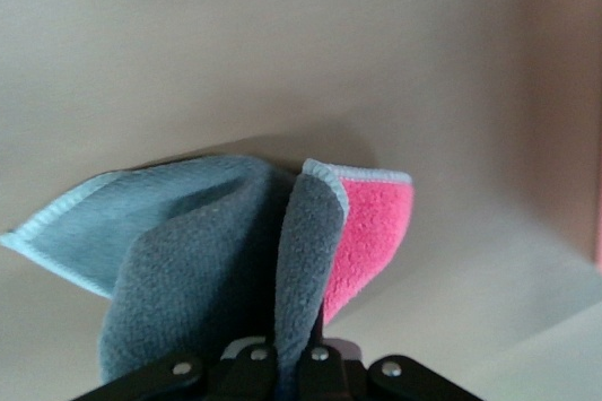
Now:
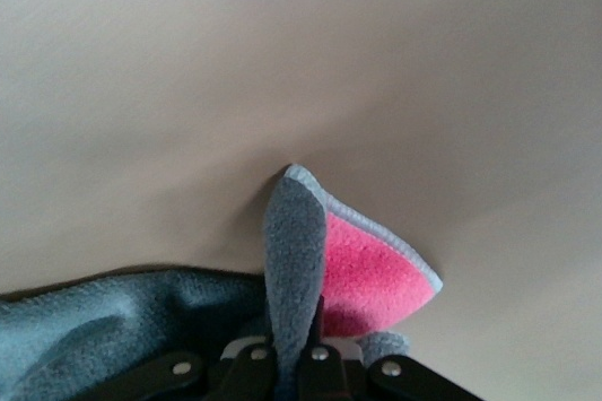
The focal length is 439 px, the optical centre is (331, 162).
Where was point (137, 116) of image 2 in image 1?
[61, 112]
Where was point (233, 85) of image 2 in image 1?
[147, 94]
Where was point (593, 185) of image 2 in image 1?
[432, 201]
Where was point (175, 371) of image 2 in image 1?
on the gripper
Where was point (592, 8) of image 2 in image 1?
[422, 65]
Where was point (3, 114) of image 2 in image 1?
out of view
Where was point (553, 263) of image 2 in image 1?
[406, 265]
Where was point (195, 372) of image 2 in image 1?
on the gripper
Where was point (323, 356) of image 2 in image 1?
on the gripper
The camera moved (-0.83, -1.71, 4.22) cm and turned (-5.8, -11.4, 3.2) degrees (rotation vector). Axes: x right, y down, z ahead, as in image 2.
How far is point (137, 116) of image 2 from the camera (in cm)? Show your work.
Match in image 1: (61, 112)
Lens distortion: small
Corrected for the turn = (61, 112) rotated by (5.8, 11.4, -3.2) degrees = (163, 85)
Disparity in y = 85 - 116 = -31 px
Pixels from centre = 85 - 162 = -77 px
Depth = (focal length × move down - pixels from centre × move ahead) / disparity = (439 × (-1.71) - (-77) × 4.22) / (-31) = (-750.69 - (-324.94)) / (-31) = -425.75 / (-31) = 13.7 cm
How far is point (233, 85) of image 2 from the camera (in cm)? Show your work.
Match in image 1: (147, 94)
Lens distortion: small
Corrected for the turn = (147, 94) rotated by (5.8, 11.4, -3.2) degrees = (236, 61)
Disparity in y = 61 - 85 = -24 px
Pixels from centre = 61 - 162 = -101 px
Depth = (focal length × move down - pixels from centre × move ahead) / disparity = (439 × (-1.71) - (-101) × 4.22) / (-24) = (-750.69 - (-426.22)) / (-24) = -324.47 / (-24) = 13.5 cm
